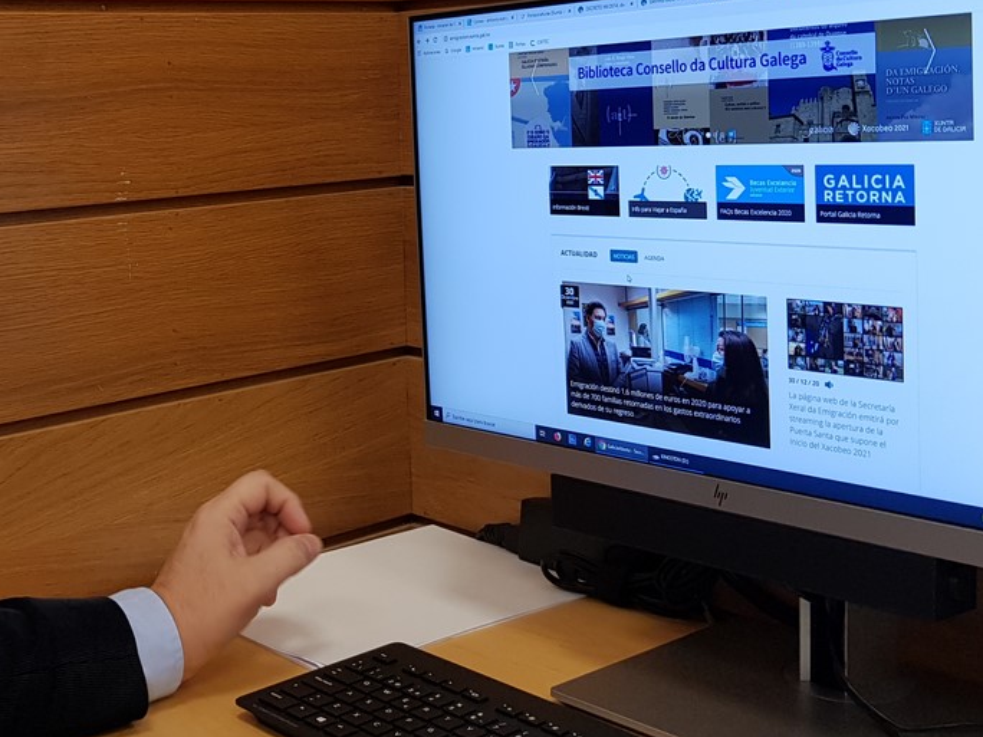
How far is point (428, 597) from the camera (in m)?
1.24
